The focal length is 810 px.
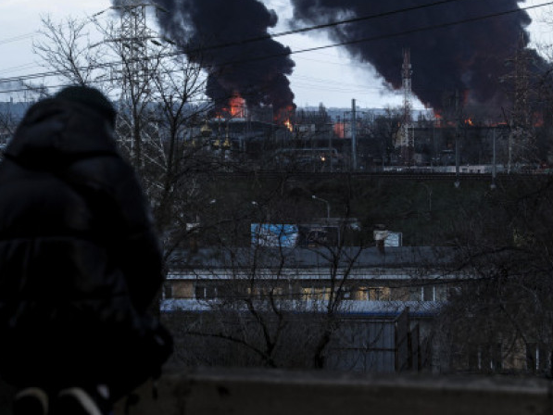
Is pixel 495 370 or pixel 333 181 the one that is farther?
pixel 333 181

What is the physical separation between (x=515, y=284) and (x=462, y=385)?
1592 cm

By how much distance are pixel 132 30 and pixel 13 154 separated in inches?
991

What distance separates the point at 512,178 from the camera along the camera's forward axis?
27.8m

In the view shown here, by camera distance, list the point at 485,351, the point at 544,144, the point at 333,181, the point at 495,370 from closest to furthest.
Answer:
1. the point at 495,370
2. the point at 485,351
3. the point at 333,181
4. the point at 544,144

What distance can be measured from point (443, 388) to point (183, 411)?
125cm

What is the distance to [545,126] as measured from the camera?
26.0 meters

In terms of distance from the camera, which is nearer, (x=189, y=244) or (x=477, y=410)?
(x=477, y=410)

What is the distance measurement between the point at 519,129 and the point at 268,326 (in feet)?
101

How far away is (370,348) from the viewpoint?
19.5 m

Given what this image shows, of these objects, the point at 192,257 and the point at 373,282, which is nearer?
the point at 192,257

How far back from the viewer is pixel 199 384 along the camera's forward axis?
12.9 feet

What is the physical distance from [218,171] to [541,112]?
12.4 meters

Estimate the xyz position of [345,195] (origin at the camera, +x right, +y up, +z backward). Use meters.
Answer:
(1.91, 0.32, -22.50)

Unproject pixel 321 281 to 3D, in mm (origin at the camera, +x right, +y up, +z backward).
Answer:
(1418, -2299, -25280)

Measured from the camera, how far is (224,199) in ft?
74.8

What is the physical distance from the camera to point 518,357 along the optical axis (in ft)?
65.1

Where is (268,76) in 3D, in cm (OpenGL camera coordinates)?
(-80, 1276, -7901)

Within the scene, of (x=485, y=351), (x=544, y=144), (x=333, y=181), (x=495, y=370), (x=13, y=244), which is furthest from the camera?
(x=544, y=144)

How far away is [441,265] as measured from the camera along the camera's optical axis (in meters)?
22.8

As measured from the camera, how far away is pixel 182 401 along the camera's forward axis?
12.9 ft

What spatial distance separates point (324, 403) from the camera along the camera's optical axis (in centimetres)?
373

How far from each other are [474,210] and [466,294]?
38.7 feet
